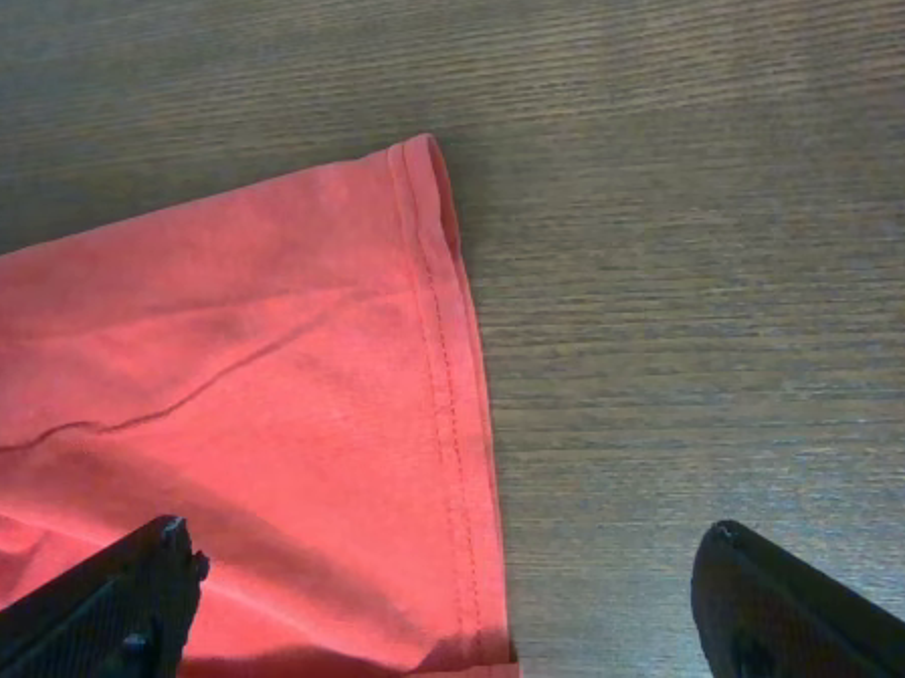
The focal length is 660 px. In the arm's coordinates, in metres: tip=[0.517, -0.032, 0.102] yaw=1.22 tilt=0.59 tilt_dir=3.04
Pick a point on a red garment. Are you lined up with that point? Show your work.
Red garment: pixel (205, 364)
Where the gripper would land: (503, 476)
Error right in the image ≈ -0.097 m
Error up in the image ≈ 0.034 m
Image right, in the arm's axes = (cos(yaw), sin(yaw)) = (cos(1.22), sin(1.22)) = (0.344, 0.939)
Image up, in the arm's axes = (-sin(yaw), cos(yaw)) = (-0.939, 0.344)
Move = error right × image right + error up × image up = -0.097 × (0.344, 0.939) + 0.034 × (-0.939, 0.344) = (-0.065, -0.079) m
Target = tip + move = (0.517, -0.032) + (-0.065, -0.079) = (0.452, -0.111) m
Length of the move = √((-0.065)² + (-0.079)²) = 0.102 m
Lined up (within 0.02 m)? 0.102 ≥ 0.02, so no
